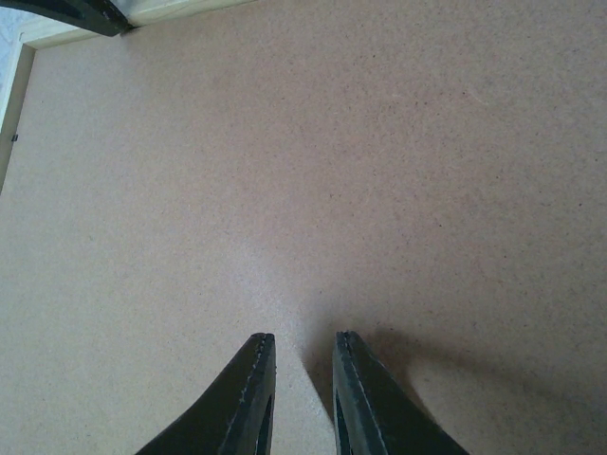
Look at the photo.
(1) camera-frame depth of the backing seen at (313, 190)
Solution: 12 centimetres.
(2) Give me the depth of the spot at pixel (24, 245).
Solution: 21 centimetres.
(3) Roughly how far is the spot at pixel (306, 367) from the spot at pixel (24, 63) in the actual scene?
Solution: 26 centimetres.
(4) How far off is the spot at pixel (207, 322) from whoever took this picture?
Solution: 13 centimetres.
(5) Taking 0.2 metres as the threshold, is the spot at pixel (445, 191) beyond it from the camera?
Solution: No.
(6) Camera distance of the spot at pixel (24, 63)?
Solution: 24 centimetres.
